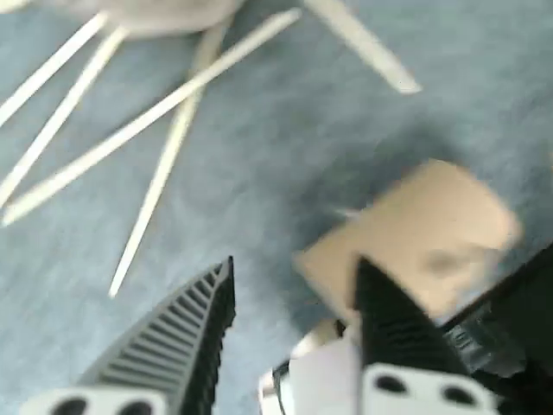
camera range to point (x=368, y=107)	0.221 meters
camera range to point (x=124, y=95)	0.218 meters
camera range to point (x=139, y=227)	0.241 meters
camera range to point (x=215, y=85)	0.213 meters
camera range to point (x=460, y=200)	0.205 meters
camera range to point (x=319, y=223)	0.242 meters
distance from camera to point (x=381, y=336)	0.091 meters
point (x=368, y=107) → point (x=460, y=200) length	0.071 meters
